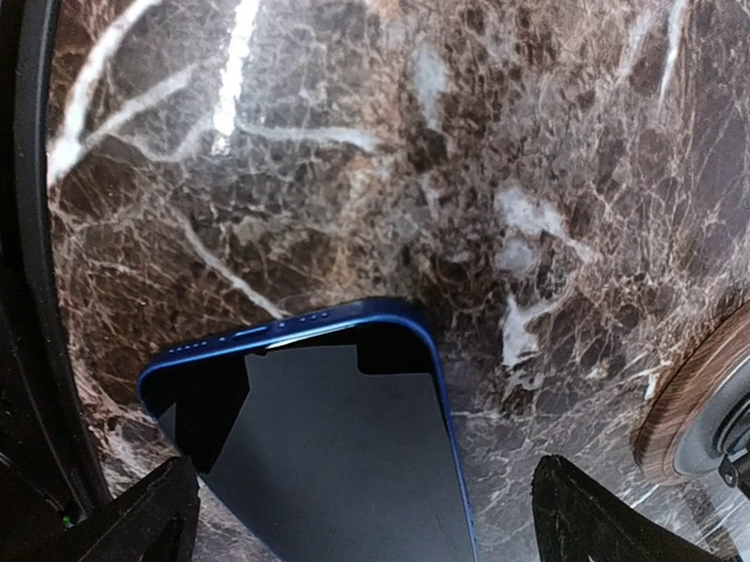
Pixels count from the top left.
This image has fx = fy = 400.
finger-to-phone gap	23 mm
